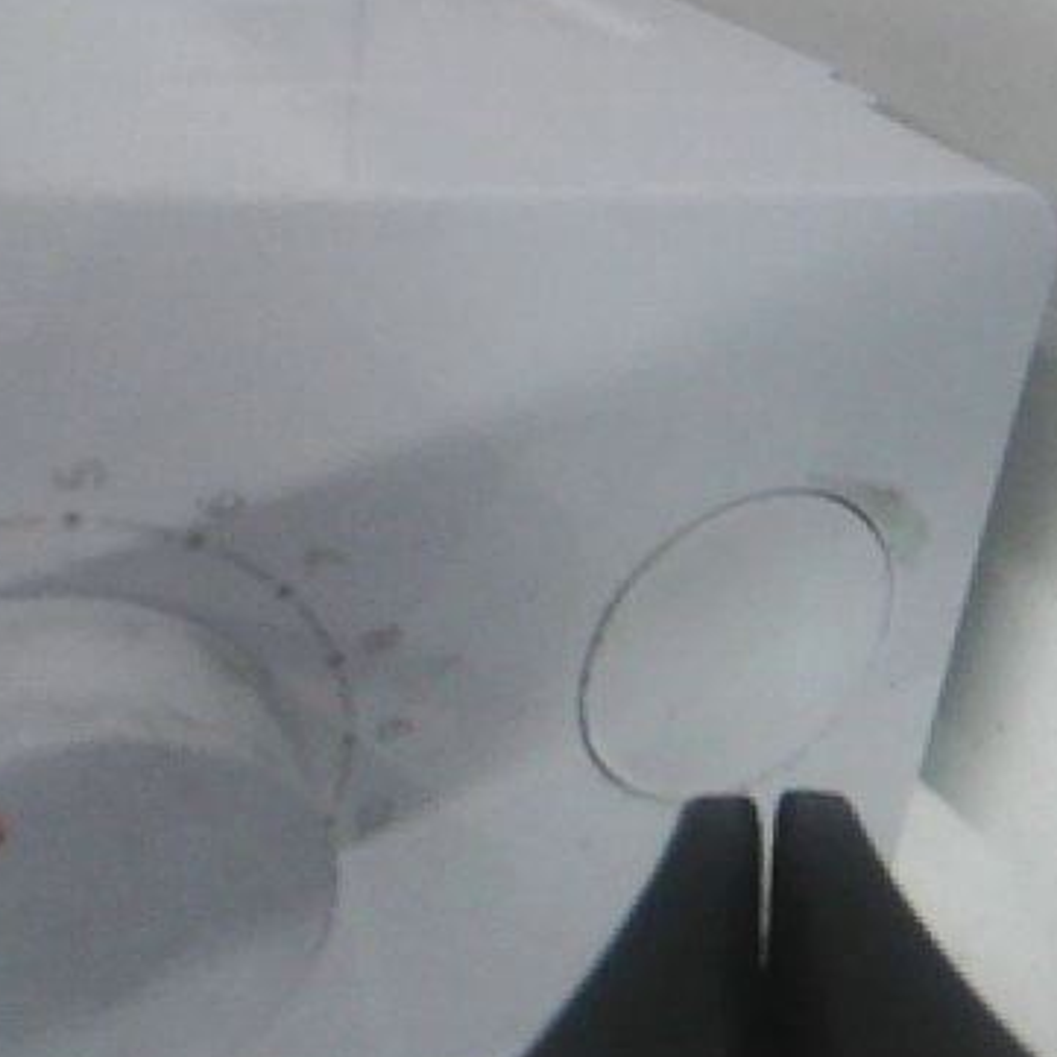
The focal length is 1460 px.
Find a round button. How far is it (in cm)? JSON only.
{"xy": [739, 639], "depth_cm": 14.4}
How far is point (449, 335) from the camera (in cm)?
11.3
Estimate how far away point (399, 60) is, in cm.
14.5
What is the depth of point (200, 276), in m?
0.101
